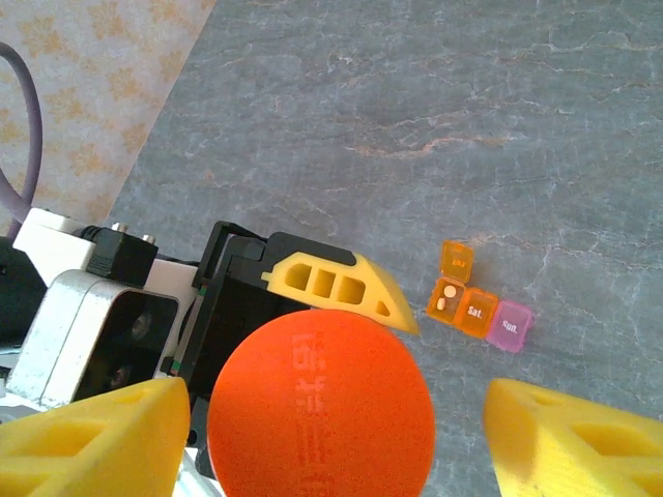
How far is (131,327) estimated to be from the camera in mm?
130

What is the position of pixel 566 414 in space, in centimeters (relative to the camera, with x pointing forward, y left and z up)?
(7.2, -4.1, -3.0)

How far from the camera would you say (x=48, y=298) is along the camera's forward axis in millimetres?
121

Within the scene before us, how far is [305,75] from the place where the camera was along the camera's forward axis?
52.6cm

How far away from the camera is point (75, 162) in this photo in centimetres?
66.7

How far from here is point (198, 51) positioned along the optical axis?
0.640 m

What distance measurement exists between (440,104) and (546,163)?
12.6 centimetres

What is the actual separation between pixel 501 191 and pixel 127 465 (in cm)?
38.2

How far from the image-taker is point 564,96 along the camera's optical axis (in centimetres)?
37.4

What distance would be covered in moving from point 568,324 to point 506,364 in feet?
0.205

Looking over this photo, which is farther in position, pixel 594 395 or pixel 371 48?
pixel 371 48

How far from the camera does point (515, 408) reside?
0.257 ft

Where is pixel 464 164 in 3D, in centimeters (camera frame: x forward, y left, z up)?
(40.7, -13.0, 8.2)

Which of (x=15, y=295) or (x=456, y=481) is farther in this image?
(x=456, y=481)

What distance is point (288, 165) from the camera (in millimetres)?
512

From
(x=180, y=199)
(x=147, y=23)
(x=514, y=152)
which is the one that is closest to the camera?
(x=514, y=152)

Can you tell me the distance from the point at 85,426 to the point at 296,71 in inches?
20.96

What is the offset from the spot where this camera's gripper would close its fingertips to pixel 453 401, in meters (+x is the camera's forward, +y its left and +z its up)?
(0.278, -0.108, -0.109)

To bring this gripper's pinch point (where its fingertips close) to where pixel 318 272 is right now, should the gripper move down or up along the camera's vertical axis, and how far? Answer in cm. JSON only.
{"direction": "up", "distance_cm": 2.4}

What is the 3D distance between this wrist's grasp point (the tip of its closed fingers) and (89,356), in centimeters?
7.6

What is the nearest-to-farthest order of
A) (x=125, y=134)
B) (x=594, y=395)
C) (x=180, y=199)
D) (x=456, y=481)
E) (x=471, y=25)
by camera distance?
1. (x=594, y=395)
2. (x=456, y=481)
3. (x=471, y=25)
4. (x=180, y=199)
5. (x=125, y=134)

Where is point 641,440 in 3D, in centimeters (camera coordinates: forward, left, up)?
(6.6, -5.0, -3.2)

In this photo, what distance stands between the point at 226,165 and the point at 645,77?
0.474 m

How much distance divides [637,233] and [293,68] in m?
0.431

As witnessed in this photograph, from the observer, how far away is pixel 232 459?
8.6 cm

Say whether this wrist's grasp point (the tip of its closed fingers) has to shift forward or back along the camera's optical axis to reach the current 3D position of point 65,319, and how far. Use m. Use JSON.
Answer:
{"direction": "forward", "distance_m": 0.026}

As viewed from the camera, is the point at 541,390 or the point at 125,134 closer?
the point at 541,390
